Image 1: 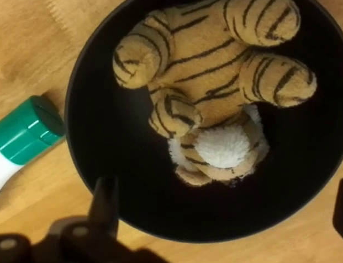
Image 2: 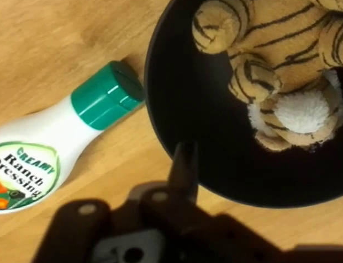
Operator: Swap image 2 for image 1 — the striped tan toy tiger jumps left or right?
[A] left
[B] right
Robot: [A]
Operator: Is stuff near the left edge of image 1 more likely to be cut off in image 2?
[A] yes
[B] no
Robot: [B]
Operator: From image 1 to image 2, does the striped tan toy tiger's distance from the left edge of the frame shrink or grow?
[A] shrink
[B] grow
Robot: [B]
